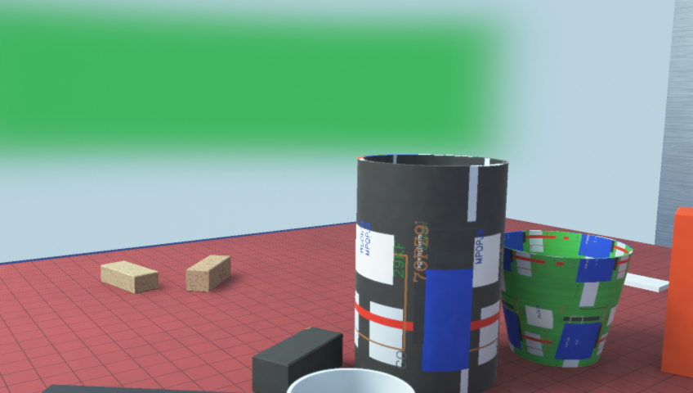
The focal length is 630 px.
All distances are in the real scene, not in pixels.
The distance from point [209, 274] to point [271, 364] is 21.1 centimeters.
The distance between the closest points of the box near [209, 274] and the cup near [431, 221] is 18.0 centimeters.
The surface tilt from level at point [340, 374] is 88 degrees.
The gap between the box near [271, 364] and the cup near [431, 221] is 0.7 centimeters.
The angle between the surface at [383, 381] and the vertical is 1 degree.
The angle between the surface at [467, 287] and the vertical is 0 degrees.
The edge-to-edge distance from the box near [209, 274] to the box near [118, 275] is 2.6 centimeters.
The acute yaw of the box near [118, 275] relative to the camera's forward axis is 49 degrees.
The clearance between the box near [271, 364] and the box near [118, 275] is 20.1 centimeters.
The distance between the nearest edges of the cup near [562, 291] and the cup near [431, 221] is 1.0 centimeters.
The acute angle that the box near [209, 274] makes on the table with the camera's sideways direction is 81 degrees.
